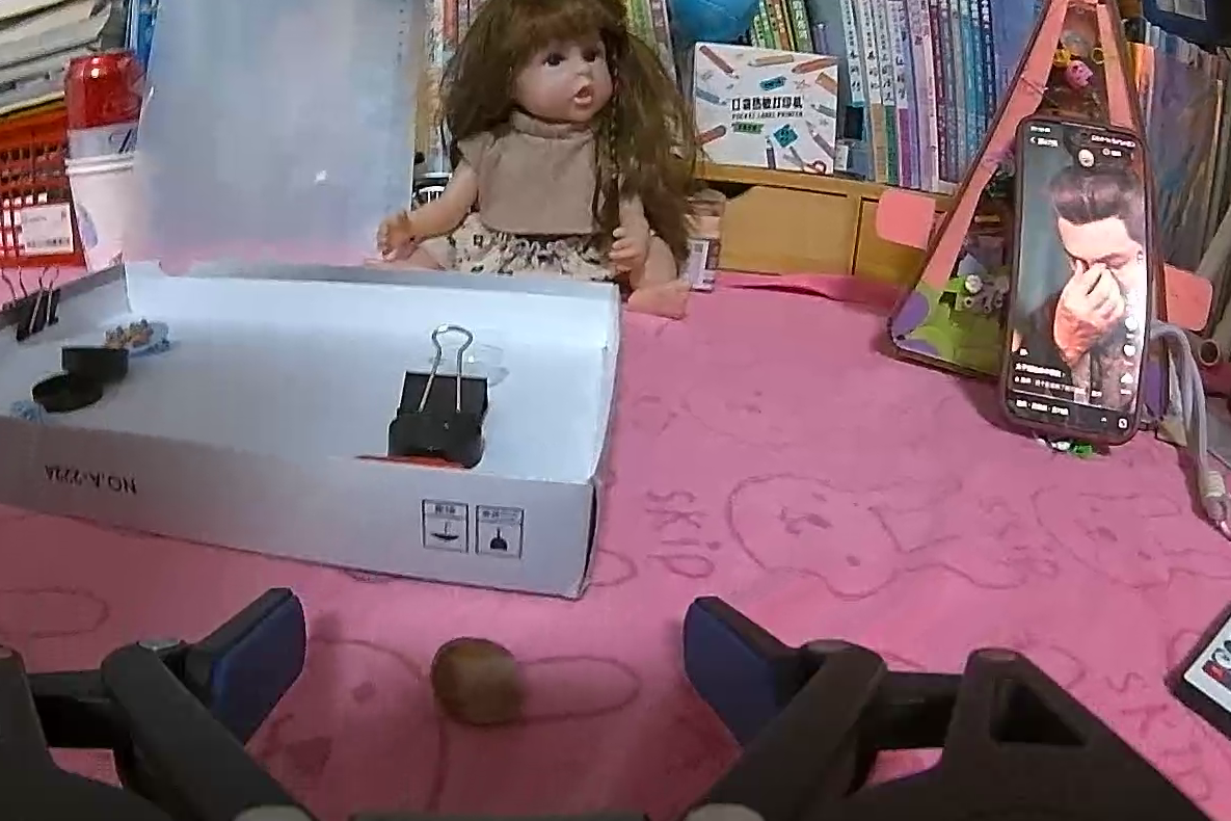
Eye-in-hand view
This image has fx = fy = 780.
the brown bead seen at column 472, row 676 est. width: 2.0 cm
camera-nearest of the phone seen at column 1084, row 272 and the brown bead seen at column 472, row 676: the brown bead
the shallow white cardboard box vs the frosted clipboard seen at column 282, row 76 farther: the frosted clipboard
